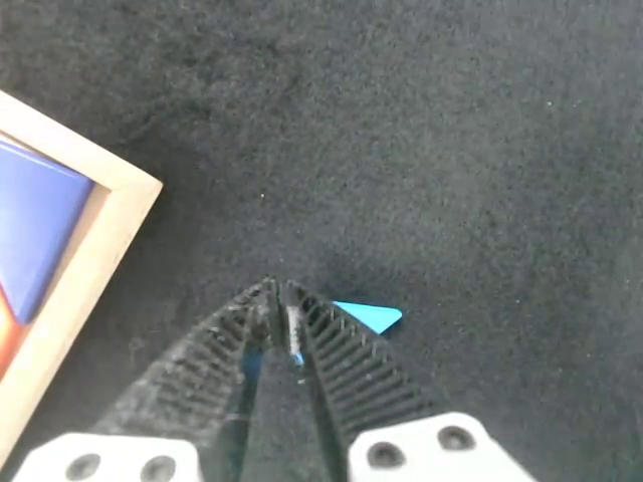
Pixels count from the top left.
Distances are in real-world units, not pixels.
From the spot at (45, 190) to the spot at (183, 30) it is 66 mm.
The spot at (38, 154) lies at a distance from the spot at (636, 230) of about 199 mm.
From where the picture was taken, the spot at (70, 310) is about 142 mm away.
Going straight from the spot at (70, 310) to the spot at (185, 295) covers 34 mm.
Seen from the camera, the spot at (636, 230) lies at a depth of 159 mm.
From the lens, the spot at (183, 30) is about 146 mm away.
